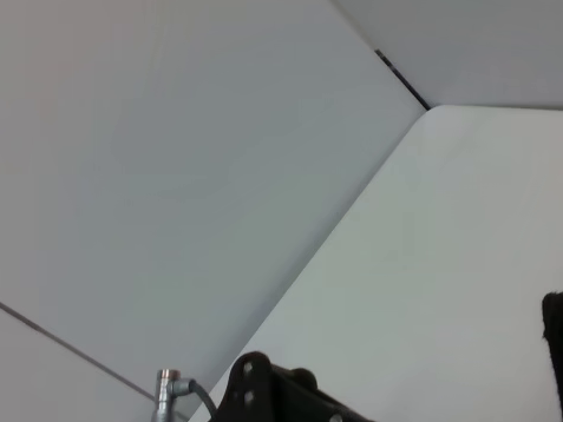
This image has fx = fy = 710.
**Camera distance of point (98, 14) (meters)?**
0.611 metres

**Tell me by how much point (113, 52) is farther from the camera than point (470, 341). In meters, please.**
0.128 metres

**Depth estimate for point (179, 10), please. In meters, please.**
0.637 metres

